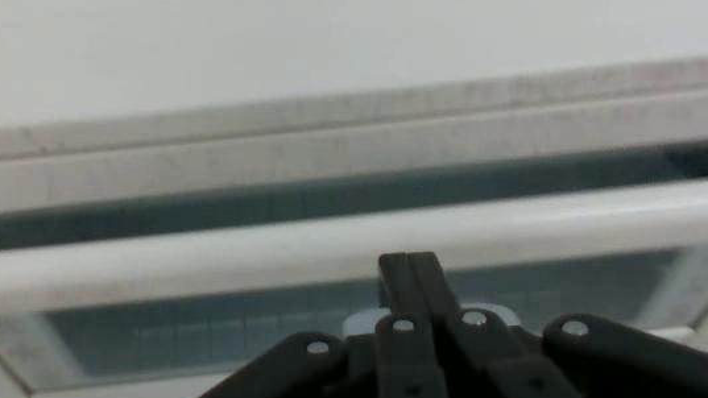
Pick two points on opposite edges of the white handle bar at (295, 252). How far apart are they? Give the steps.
Physical size: about 2.1 cm
Edge pixels: (292, 222), (299, 285)
Apparent size = sqrt((299 - 292)^2 + (285 - 222)^2) = 63 px
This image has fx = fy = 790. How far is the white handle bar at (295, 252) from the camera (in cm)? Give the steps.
Distance = focal length * physical size / apparent size = 790 * 2.1 / 63 = 26.3 cm
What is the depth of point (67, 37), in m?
0.28
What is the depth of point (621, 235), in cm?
25.1
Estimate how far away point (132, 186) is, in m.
0.28
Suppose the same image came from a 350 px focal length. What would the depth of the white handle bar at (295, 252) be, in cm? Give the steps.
Distance = focal length * physical size / apparent size = 350 * 2.1 / 63 = 11.7 cm
